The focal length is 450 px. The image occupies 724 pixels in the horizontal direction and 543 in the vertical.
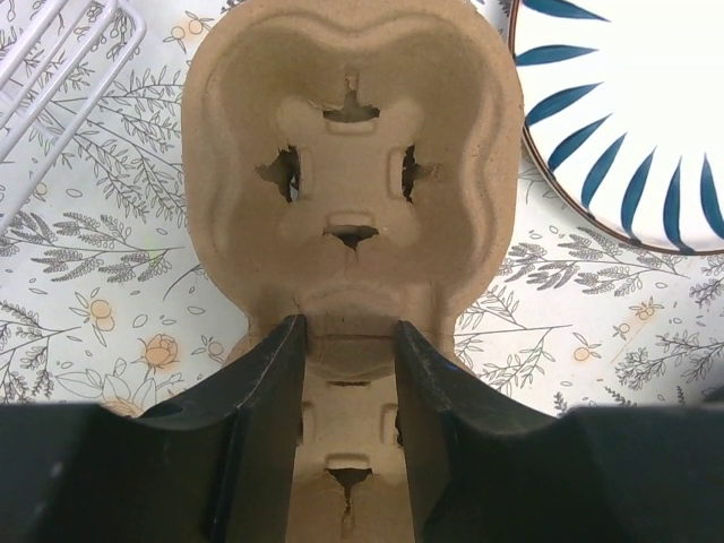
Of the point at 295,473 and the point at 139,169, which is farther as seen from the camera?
the point at 139,169

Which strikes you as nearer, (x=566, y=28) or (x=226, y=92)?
(x=226, y=92)

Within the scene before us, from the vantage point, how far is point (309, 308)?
146 mm

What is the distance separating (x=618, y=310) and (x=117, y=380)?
281 millimetres

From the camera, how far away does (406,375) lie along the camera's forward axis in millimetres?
110

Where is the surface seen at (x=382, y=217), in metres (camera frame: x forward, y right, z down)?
(0.170, 0.011, -0.022)

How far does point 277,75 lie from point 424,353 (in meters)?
0.10

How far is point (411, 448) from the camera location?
10.2 cm

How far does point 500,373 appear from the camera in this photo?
9.82 inches

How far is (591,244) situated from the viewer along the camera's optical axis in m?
0.24

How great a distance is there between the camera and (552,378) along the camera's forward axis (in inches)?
9.89

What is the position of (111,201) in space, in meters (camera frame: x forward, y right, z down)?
(0.226, -0.124, -0.038)

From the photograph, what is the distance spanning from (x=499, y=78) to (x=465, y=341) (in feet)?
0.49

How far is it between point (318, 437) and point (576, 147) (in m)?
0.18

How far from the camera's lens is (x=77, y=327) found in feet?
0.78

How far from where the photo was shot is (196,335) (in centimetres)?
24.0

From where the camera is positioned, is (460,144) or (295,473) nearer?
(460,144)

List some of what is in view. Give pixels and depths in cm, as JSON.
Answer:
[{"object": "brown cardboard cup carrier", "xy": [350, 171], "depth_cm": 16.9}]
